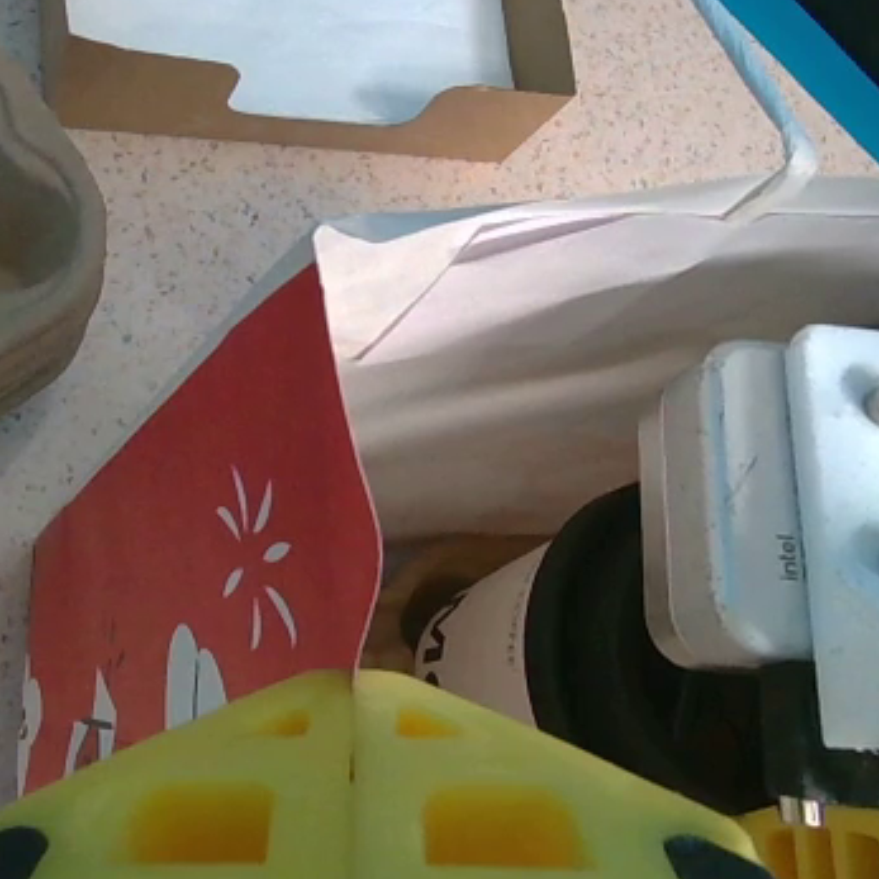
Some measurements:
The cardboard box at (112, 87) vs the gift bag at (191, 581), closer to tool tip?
The gift bag.
